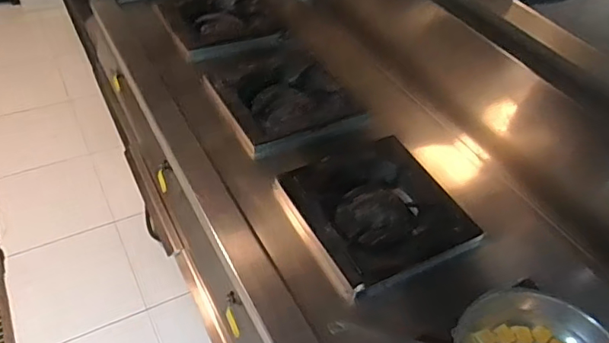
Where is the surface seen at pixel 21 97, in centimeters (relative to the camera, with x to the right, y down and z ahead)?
(-126.5, -33.2, 224.8)

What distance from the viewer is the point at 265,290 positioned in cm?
82.7

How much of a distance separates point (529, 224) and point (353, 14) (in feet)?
2.937

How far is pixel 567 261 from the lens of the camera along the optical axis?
3.240 ft

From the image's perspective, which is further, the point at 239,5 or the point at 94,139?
the point at 94,139

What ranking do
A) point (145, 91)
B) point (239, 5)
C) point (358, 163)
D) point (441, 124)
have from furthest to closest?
point (239, 5) > point (441, 124) > point (145, 91) > point (358, 163)

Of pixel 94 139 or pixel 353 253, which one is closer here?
pixel 353 253

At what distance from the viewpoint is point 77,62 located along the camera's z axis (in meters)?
2.375

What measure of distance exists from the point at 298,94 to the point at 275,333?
0.646 meters

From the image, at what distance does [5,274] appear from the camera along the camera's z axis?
64.23 inches

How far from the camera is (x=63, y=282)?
165.1 centimetres

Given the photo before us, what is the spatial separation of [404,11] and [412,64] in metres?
0.152

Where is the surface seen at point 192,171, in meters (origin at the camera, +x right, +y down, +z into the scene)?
(-0.225, -0.001, 1.009)

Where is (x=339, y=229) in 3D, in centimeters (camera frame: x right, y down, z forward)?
(7.0, 11.4, 99.4)

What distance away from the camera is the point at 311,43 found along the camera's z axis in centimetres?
178.4

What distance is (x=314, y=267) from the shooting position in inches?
35.41

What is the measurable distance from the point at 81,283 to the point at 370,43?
1.224 meters

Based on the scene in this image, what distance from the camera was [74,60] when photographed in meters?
2.386

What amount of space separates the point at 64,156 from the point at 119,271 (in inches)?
24.11

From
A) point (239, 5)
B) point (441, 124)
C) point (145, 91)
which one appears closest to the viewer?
point (145, 91)

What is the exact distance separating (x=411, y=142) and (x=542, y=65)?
466 mm

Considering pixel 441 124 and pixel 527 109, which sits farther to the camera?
pixel 441 124

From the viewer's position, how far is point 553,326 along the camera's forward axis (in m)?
0.787
